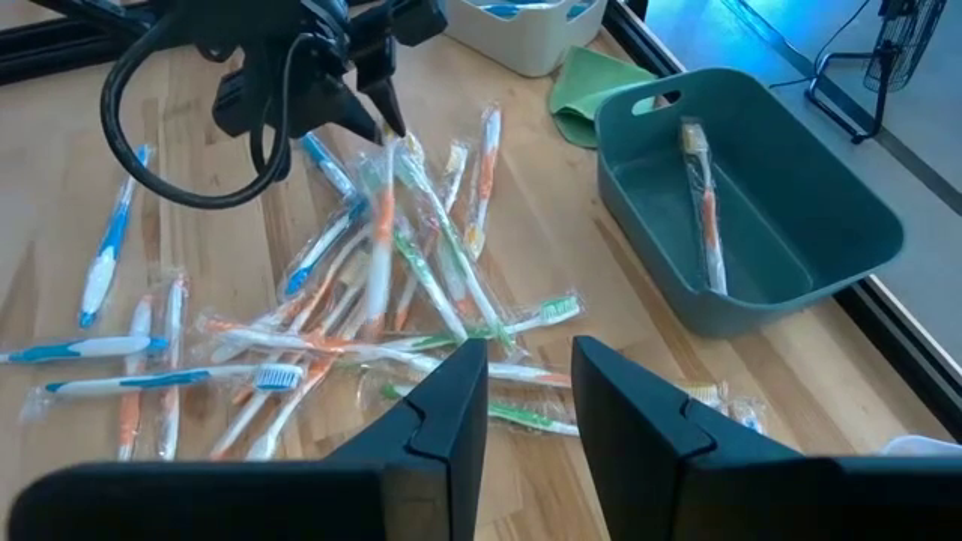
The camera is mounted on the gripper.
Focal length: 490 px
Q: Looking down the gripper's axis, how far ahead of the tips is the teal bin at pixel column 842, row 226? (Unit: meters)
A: 0.239 meters
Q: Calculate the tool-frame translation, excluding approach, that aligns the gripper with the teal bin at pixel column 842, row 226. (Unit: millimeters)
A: 241 millimeters to the right; 36 millimeters down
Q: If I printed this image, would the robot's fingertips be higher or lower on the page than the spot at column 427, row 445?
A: higher
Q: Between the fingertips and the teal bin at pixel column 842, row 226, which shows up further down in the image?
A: the fingertips
